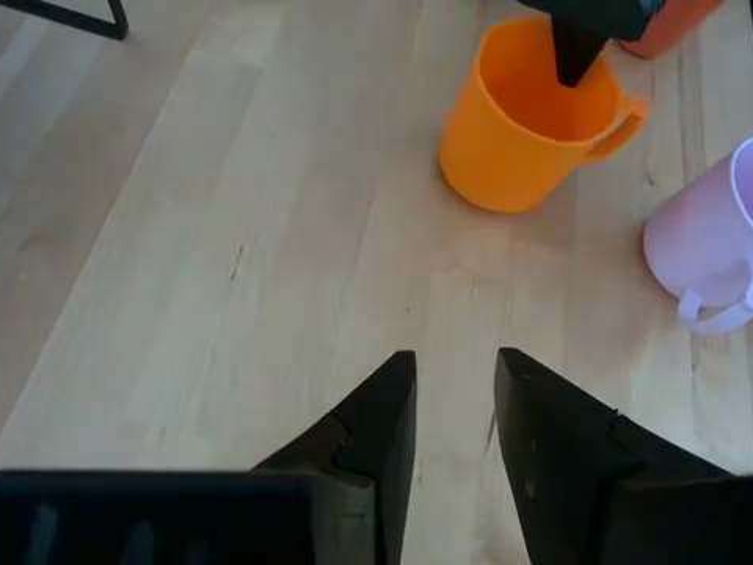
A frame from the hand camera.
Does the end effector need a leftward or rightward shift to align with the orange mug at column 532, row 135? right
By how much, and which way, is the handle at column 747, row 308 off to the side of the gripper? In m, please. A rough figure will do. Digits only. Count left as positive. -0.18
fingertips to the cup at column 716, row 220 under 0.1 m? No
Looking down the gripper's axis, how far ahead of the tips is the orange mug at column 532, row 135? In m, please. A rough figure will do. Digits only. 0.18
